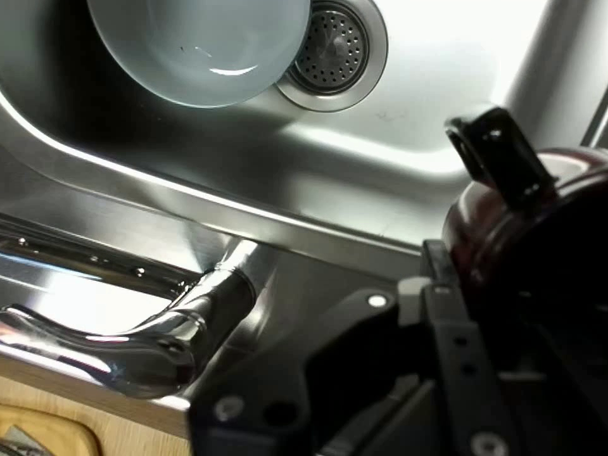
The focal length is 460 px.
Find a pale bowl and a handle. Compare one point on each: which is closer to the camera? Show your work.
Pale bowl: at (207, 50), depth ≈ 43.0 cm
Handle: at (501, 155), depth ≈ 13.5 cm
Depths: 13.5 < 43.0
Closer to the camera: handle
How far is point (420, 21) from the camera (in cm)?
41.8
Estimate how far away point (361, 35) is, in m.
0.427
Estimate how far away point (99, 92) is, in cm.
41.4
